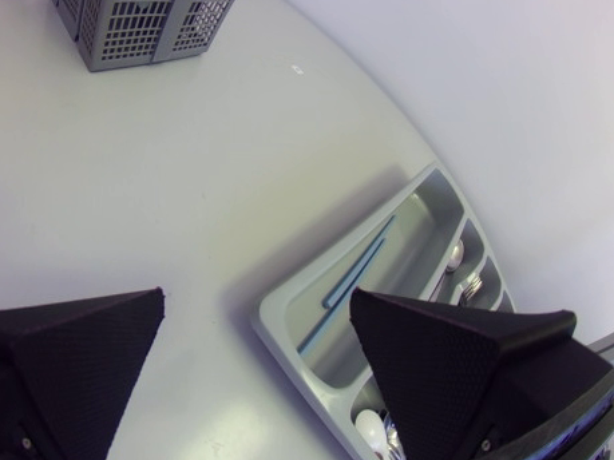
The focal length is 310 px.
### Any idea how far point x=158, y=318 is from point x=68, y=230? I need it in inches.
4.4 inches.

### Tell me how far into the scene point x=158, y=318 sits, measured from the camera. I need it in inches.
3.6 inches.

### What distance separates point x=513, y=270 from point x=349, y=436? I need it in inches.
27.5 inches.

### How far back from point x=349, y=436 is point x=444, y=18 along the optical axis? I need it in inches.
11.9 inches.

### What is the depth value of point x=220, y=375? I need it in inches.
6.6 inches.

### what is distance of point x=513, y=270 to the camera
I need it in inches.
25.6 inches.

